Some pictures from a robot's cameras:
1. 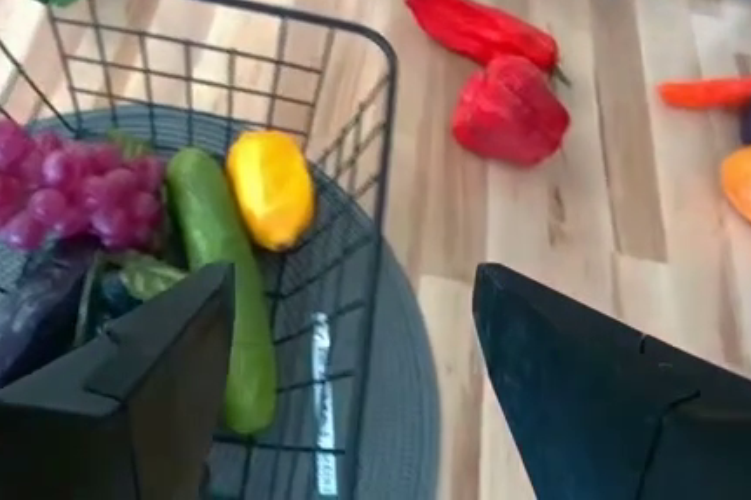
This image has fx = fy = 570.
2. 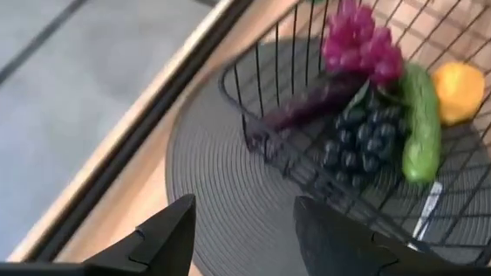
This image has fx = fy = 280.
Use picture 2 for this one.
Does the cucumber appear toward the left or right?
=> right
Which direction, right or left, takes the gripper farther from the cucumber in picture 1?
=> right
